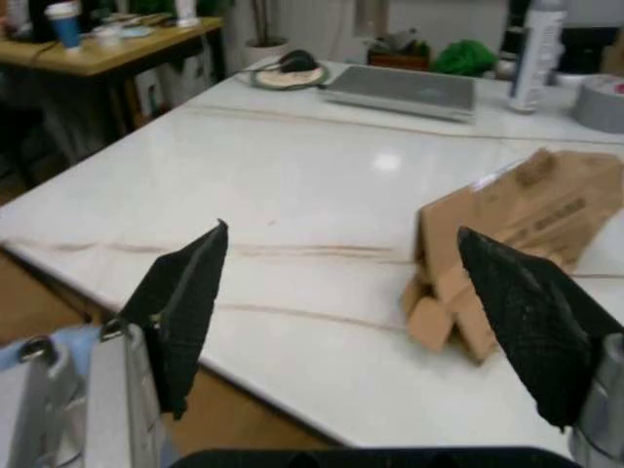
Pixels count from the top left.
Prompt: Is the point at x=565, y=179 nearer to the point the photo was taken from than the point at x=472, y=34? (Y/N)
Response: Y

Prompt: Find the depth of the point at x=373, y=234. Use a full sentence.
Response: From where the picture was taken, the point at x=373, y=234 is about 39.2 centimetres away.

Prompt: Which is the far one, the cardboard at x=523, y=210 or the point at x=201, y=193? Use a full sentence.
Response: Of the cardboard at x=523, y=210 and the point at x=201, y=193, the one farther from the camera is the point at x=201, y=193.

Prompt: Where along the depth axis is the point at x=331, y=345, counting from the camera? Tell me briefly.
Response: The depth of the point at x=331, y=345 is 28.9 centimetres.

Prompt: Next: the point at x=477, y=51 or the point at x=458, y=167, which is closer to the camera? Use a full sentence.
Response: Between the point at x=477, y=51 and the point at x=458, y=167, the one more in the foreground is the point at x=458, y=167.

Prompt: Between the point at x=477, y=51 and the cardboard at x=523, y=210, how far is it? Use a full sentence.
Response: The distance separating the cardboard at x=523, y=210 and the point at x=477, y=51 is roughly 200.4 centimetres.

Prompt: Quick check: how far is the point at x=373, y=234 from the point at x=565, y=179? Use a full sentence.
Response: The direct distance between the point at x=373, y=234 and the point at x=565, y=179 works out to 19.3 centimetres.

